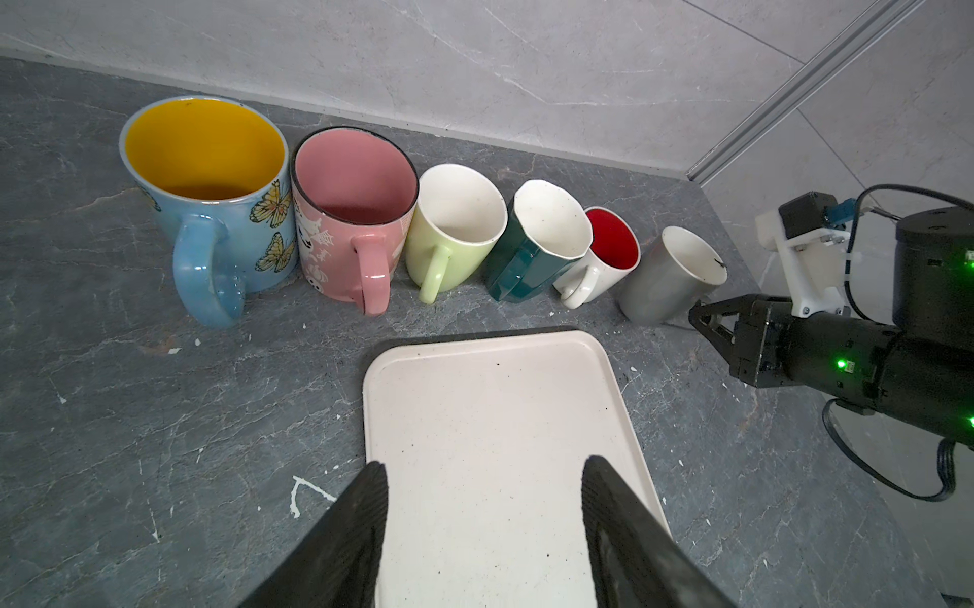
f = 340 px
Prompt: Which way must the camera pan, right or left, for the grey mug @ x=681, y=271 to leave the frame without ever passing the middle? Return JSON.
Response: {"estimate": "left"}

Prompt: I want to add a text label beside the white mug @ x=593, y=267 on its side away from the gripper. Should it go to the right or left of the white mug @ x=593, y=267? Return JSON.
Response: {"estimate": "right"}

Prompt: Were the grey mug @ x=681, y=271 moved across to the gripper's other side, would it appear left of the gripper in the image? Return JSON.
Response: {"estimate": "yes"}

